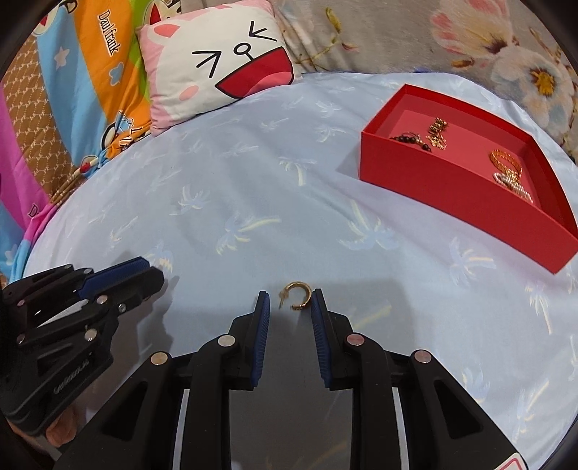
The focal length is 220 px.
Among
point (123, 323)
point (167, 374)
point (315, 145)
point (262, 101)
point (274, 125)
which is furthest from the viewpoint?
point (262, 101)

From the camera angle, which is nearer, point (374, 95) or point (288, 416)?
point (288, 416)

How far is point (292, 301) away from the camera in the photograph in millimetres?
129

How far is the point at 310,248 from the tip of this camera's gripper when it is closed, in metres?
0.041

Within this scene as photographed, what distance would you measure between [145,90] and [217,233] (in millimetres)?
535

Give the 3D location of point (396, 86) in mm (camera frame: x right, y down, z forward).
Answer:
(213, -313, 331)

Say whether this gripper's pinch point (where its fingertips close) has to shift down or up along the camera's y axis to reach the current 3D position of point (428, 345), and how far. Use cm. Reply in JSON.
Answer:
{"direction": "down", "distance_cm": 2.2}

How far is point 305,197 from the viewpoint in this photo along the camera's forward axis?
0.593ft

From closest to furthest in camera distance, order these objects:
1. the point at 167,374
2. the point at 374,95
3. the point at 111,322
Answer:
the point at 167,374
the point at 111,322
the point at 374,95

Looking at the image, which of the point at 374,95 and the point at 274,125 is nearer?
the point at 274,125

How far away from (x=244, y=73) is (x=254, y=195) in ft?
1.171

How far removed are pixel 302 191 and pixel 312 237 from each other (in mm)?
50

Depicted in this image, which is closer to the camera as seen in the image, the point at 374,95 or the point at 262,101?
the point at 374,95

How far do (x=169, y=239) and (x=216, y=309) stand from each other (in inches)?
3.37

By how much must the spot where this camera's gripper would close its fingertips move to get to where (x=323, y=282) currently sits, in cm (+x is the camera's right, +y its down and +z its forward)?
(1.9, -1.2, 0.5)

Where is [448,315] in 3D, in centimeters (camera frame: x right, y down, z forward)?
(9.7, 4.5, 10.7)

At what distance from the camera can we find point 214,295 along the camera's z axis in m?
0.137

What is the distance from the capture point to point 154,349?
116 millimetres

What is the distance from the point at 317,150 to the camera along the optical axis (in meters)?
0.231

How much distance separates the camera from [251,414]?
9.0 centimetres

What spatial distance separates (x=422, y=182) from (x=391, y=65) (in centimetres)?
41.3

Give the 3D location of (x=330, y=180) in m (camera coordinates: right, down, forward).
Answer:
(0.036, -0.056, 0.194)

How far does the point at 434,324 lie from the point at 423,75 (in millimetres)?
484

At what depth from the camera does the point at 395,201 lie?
169mm

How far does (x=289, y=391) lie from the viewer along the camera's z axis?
0.097 metres

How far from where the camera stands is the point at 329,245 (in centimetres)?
15.0

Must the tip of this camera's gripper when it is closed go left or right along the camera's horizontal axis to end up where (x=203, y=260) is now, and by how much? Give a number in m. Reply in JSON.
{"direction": "left", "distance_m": 0.066}
